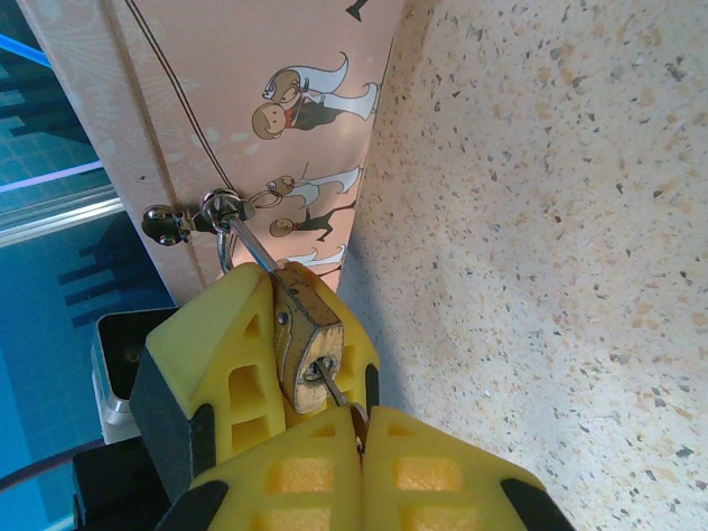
Operator: Tell me whether pixel (419, 486) is closer to the camera than the thin dark grey key near (334, 385). Answer yes or no.
Robot: yes
Operator: How far does the pink rectangular tin near (222, 99) lie from the point of view of this shot?
Robot: ~12 cm
Operator: How far away does pixel (217, 39) sit from the point where this was shot?
Robot: ~11 cm
Operator: Work out how far the tiny brass metal padlock near (300, 339) is from the camera's viewpoint.
Robot: ~10 cm
Operator: Report the point-to-point distance between the tiny brass metal padlock near (300, 339) and the pink rectangular tin near (222, 99).
Robot: ~7 cm
Operator: Report the depth value at pixel (636, 50).
Robot: ~9 cm
